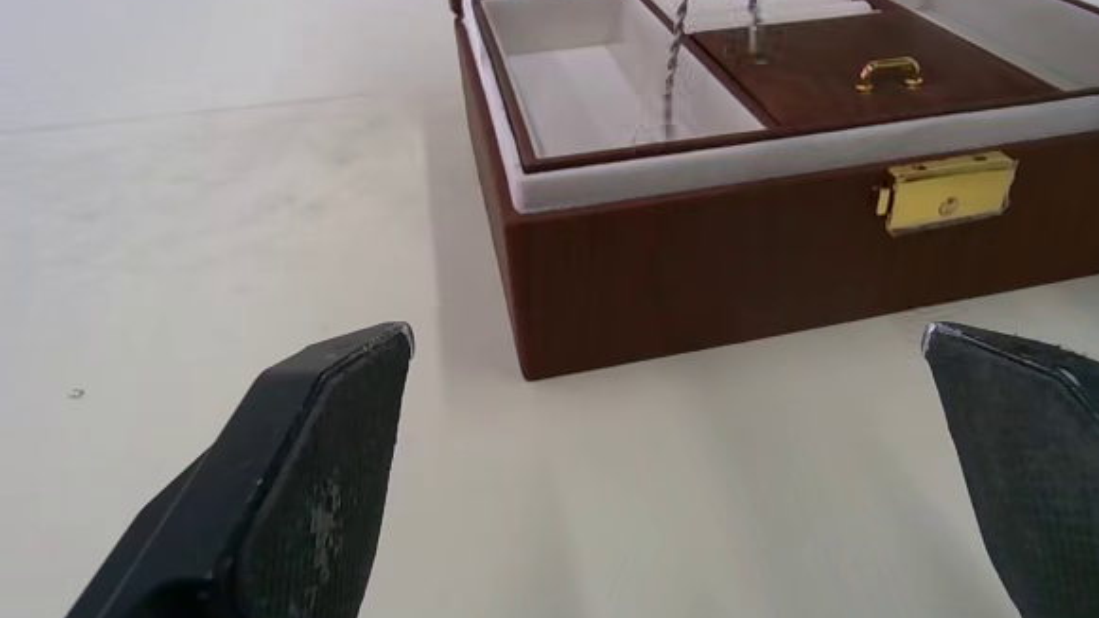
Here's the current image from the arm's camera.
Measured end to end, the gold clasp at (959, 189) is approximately 36mm.
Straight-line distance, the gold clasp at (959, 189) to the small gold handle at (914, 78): 38mm.
